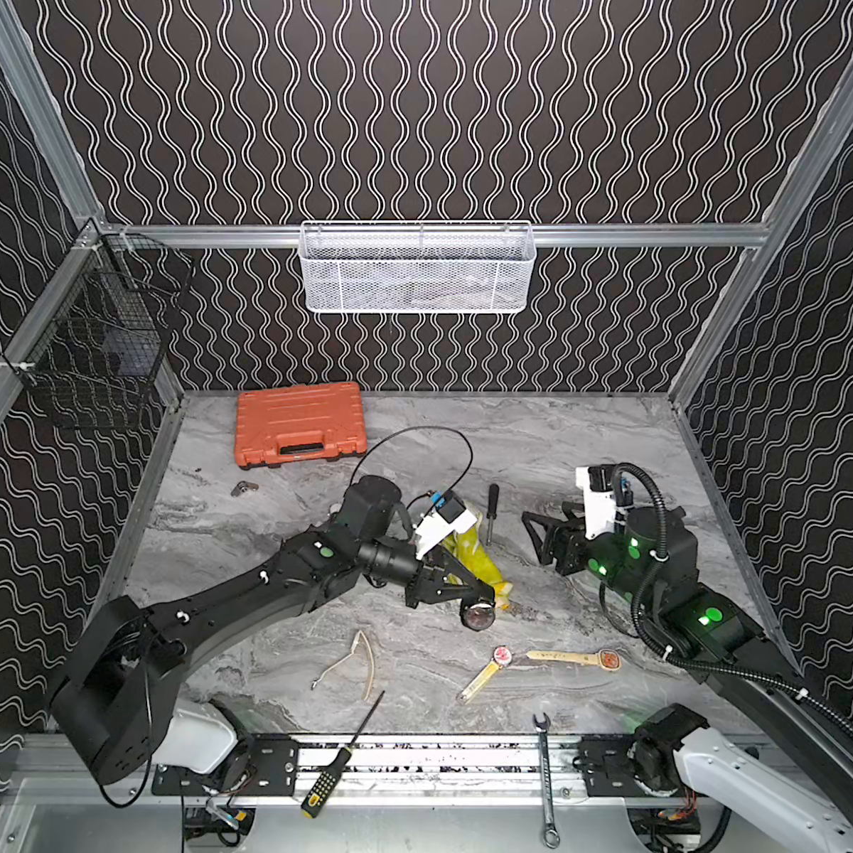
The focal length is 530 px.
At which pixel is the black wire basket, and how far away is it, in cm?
(92, 353), 96.0 cm
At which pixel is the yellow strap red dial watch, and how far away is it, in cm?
(502, 656), 85.7 cm
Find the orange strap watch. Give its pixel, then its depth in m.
(613, 662), 0.845 m
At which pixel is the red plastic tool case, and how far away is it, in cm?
(324, 422), 112.7 cm
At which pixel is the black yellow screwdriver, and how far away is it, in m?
(322, 790), 0.722 m
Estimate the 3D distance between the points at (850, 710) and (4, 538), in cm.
124.7
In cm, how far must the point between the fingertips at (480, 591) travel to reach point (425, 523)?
12.7
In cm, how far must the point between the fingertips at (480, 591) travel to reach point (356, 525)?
20.7
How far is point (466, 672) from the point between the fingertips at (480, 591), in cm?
21.0
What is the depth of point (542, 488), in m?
1.08
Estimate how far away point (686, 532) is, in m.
0.55
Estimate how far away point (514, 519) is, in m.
1.03
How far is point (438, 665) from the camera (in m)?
0.86
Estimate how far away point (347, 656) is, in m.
0.84
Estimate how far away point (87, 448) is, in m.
0.95
